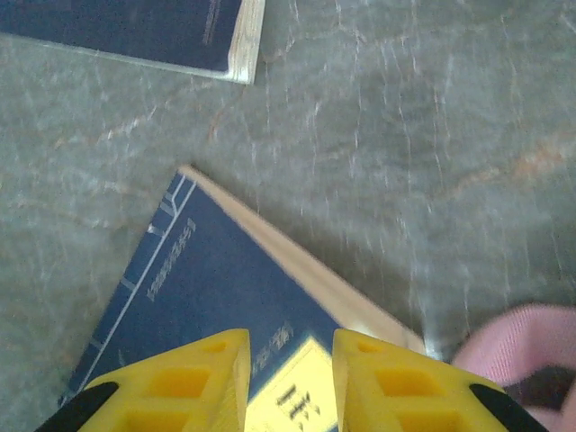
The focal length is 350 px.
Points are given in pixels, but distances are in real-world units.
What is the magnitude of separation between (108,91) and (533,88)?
0.169 m

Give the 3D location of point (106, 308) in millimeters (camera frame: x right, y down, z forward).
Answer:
(-97, 50, 183)

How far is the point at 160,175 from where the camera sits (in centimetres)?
16.3

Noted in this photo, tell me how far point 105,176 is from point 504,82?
0.569ft

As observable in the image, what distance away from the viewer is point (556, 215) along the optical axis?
0.124 meters

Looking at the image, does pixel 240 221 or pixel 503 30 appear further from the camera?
pixel 240 221

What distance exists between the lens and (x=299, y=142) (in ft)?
0.465

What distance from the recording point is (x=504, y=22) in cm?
11.3

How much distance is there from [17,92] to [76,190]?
0.178ft

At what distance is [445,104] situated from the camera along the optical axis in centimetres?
12.4

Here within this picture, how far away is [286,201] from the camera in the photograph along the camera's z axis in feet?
0.493

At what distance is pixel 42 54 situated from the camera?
6.36 inches

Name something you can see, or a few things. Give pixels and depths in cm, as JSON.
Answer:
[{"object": "student bag", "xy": [517, 346], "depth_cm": 13.5}]

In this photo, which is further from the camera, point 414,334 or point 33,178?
point 33,178

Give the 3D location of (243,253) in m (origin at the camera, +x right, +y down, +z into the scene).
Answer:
(-0.020, 0.017, 0.147)

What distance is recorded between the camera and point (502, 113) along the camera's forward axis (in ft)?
0.393

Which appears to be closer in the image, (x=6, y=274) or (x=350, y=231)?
(x=350, y=231)
